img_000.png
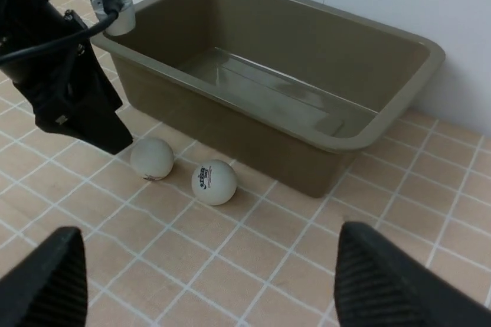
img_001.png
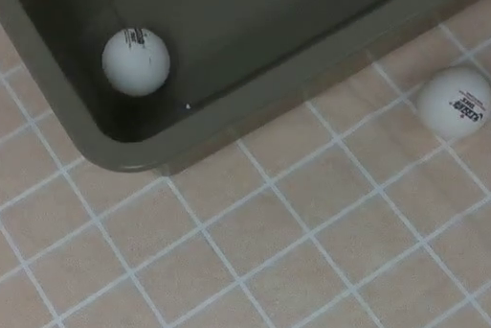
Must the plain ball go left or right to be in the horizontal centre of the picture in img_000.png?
right
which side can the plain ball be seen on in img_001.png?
left
